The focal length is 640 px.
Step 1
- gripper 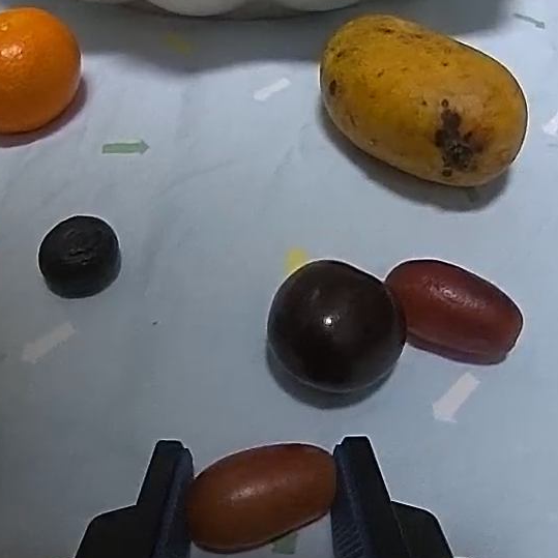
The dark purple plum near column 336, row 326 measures three centimetres across.
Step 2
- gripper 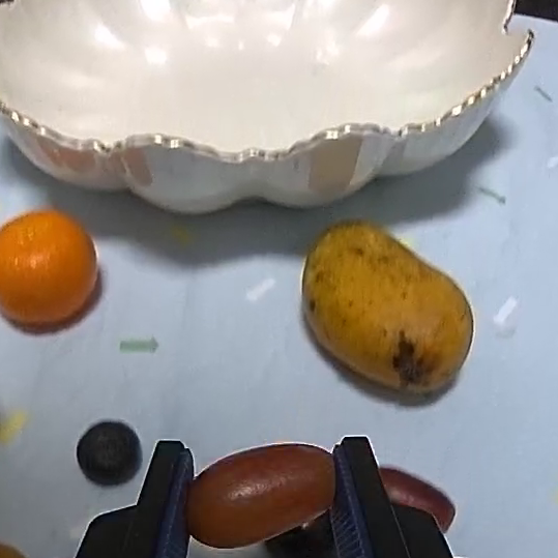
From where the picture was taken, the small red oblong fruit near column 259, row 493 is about eleven centimetres away.
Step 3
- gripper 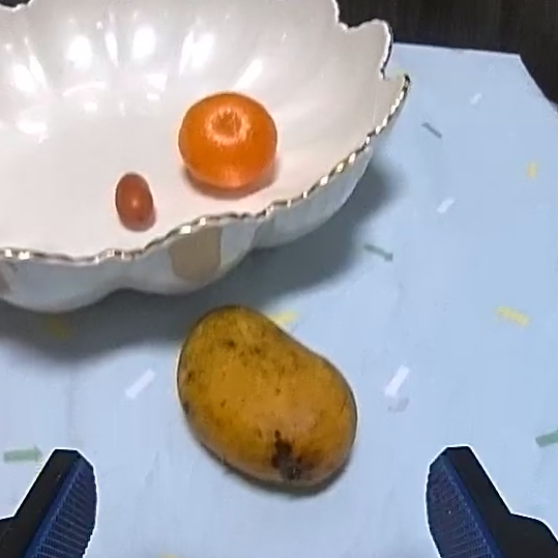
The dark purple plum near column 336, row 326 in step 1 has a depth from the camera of twelve centimetres.
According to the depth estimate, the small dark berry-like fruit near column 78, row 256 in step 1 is fifteen centimetres from the camera.
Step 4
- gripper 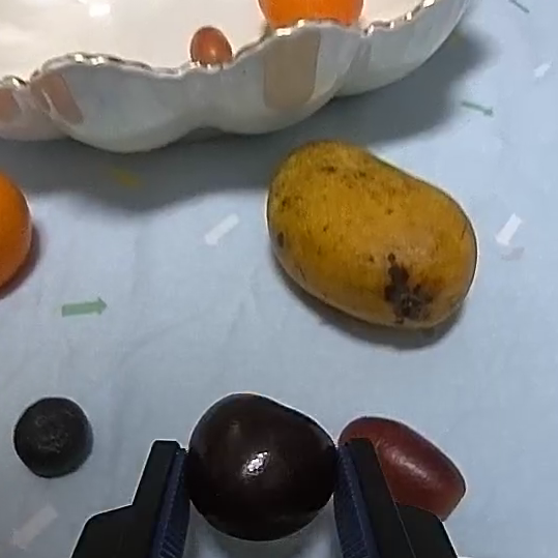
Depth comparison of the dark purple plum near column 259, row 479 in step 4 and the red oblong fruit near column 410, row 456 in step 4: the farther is the red oblong fruit.
